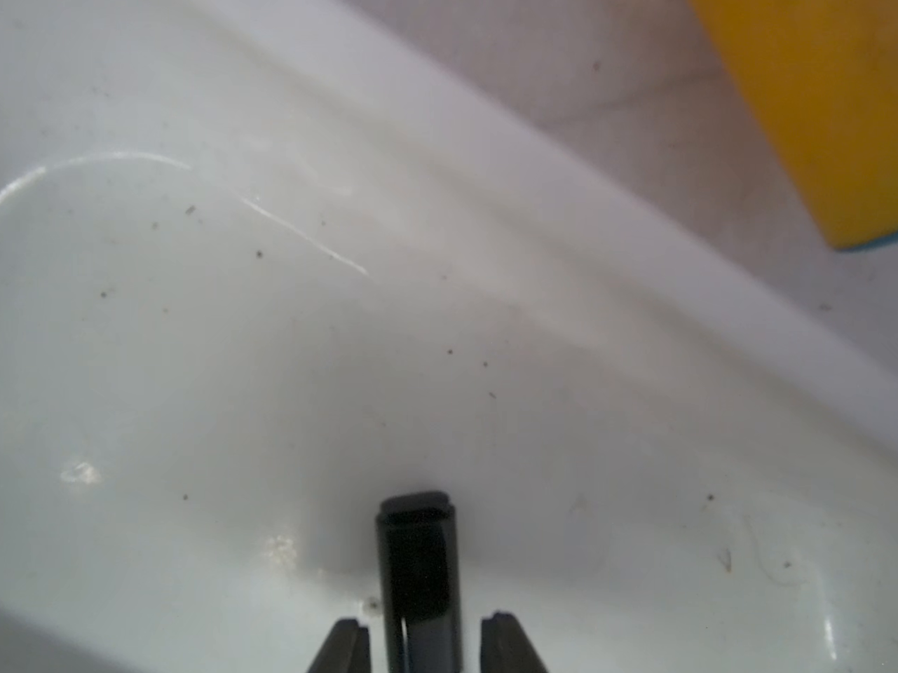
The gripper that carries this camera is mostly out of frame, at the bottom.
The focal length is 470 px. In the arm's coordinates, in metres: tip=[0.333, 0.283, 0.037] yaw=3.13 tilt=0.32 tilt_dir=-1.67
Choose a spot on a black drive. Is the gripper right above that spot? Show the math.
Black drive: pixel (416, 567)
Going straight down, the gripper lands at: (424, 622)
Offset right in the image ≈ -0.002 m
Offset up in the image ≈ 0.011 m
Image right, in the arm's axes = (cos(yaw), sin(yaw)) = (cos(3.13), sin(3.13)) = (-1.000, 0.012)
Image up, in the arm's axes = (-sin(yaw), cos(yaw)) = (-0.012, -1.000)
Move = offset right · image right + offset up · image up = -0.002 · (-1.000, 0.012) + 0.011 · (-0.012, -1.000) = (0.002, -0.011) m
Goal = tip + move = (0.333, 0.283) + (0.002, -0.011) = (0.335, 0.272) m
Distance to move = √(0.002² + (-0.011)²) = 0.011 m
Lined up (within 0.02 m)? 0.011 < 0.02, so yes
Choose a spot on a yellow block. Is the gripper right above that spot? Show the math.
Yellow block: pixel (841, 94)
Going straight down, the gripper lands at: (424, 622)
Offset right in the image ≈ 0.065 m
Offset up in the image ≈ 0.094 m
Image right, in the arm's axes = (cos(yaw), sin(yaw)) = (cos(3.13), sin(3.13)) = (-1.000, 0.012)
Image up, in the arm's axes = (-sin(yaw), cos(yaw)) = (-0.012, -1.000)
Move = offset right · image right + offset up · image up = 0.065 · (-1.000, 0.012) + 0.094 · (-0.012, -1.000) = (-0.066, -0.093) m
Goal = tip + move = (0.333, 0.283) + (-0.066, -0.093) = (0.267, 0.190) m
Distance to move = √((-0.066)² + (-0.093)²) = 0.114 m
Lined up (within 0.02 m)? 0.114 ≥ 0.02, so no
